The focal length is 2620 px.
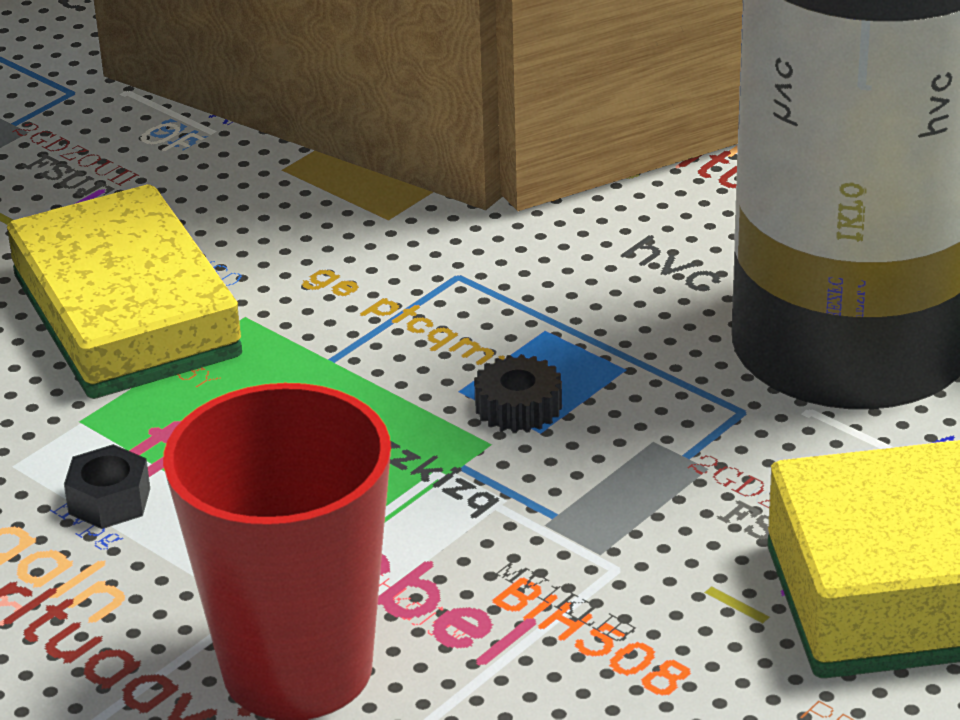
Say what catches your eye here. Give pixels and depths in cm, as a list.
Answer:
- sponge (124,290): 95.1 cm
- nut (107,486): 87.8 cm

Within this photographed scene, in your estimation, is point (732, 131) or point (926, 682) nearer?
point (926, 682)

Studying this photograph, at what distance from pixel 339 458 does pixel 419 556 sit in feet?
0.248

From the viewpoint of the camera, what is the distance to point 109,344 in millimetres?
929

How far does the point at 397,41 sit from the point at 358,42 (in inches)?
0.80

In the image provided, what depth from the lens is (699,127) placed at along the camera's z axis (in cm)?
104.9

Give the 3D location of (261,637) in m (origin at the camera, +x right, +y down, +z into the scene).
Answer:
(-0.065, 0.083, 0.779)

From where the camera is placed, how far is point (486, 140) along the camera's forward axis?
1.016m

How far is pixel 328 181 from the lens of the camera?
1.054 m

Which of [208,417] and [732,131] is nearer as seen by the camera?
[208,417]

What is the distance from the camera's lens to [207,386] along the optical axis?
0.945 m

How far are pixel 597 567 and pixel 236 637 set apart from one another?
13.5 cm

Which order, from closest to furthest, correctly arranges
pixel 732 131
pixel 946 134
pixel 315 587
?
pixel 315 587 → pixel 946 134 → pixel 732 131

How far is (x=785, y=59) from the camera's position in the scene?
2.807 feet

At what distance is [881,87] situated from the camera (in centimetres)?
84.6

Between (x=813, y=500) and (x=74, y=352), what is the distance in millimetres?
279

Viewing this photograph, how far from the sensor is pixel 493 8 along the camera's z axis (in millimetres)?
989

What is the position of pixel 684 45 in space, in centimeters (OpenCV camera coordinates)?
(8.0, -12.3, 102.3)
